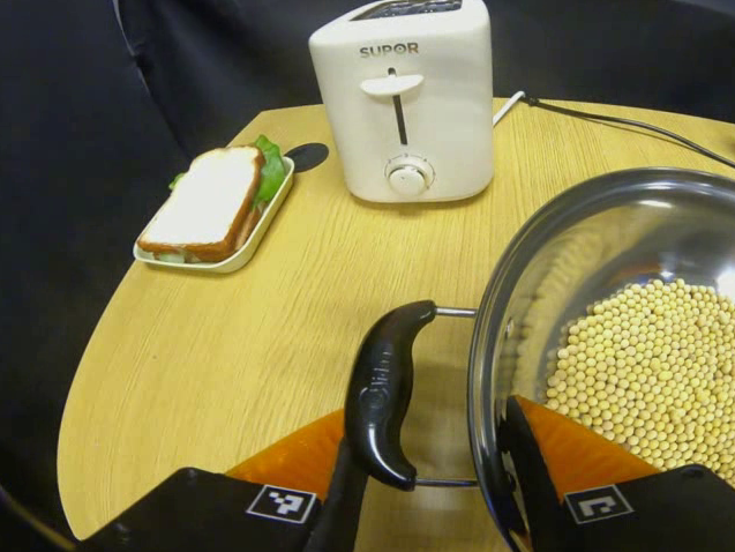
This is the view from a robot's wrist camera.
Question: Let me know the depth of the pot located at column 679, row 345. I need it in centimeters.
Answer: approximately 14.9 centimeters

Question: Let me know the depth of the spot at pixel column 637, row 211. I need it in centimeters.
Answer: approximately 15.5 centimeters

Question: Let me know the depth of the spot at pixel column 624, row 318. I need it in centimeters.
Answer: approximately 17.1 centimeters

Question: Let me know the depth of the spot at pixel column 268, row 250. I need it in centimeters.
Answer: approximately 28.3 centimeters

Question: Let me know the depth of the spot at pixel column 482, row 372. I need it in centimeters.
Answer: approximately 11.4 centimeters

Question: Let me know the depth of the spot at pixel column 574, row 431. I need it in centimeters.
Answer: approximately 10.0 centimeters

